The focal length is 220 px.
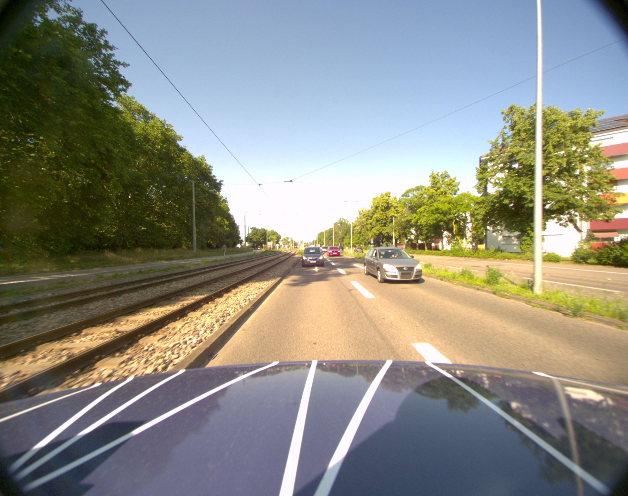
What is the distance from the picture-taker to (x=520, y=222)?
19.3 metres

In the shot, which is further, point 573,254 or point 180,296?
point 573,254

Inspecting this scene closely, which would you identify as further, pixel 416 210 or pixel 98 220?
pixel 416 210

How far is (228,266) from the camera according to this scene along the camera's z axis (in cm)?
1809

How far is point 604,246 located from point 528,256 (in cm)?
483

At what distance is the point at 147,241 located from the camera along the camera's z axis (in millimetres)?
28945

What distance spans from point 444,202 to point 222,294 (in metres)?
30.3

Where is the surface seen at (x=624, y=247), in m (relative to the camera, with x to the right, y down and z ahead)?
(18.12, -0.16, 12.93)

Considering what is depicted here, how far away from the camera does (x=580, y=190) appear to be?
52.6ft

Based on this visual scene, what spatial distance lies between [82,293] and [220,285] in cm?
447

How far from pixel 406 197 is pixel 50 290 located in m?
39.7

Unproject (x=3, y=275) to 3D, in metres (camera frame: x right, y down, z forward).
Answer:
(-14.24, 1.16, 10.07)

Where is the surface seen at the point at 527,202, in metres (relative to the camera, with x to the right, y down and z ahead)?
(16.35, -3.66, 16.96)

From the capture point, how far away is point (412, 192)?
1565 inches

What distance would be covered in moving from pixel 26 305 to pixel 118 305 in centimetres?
284

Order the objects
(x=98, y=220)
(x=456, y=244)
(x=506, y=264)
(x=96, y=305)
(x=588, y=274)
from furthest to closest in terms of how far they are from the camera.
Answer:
(x=456, y=244) → (x=98, y=220) → (x=506, y=264) → (x=588, y=274) → (x=96, y=305)

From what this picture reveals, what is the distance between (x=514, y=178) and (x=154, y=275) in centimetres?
2599

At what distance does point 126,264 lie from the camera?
16124mm

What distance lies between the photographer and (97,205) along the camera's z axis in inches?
711

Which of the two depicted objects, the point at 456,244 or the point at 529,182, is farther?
the point at 456,244

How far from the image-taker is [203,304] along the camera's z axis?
18.2 ft

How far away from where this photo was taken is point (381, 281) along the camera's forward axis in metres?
9.47

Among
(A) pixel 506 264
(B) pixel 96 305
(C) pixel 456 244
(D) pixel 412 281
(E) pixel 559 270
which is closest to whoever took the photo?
(B) pixel 96 305
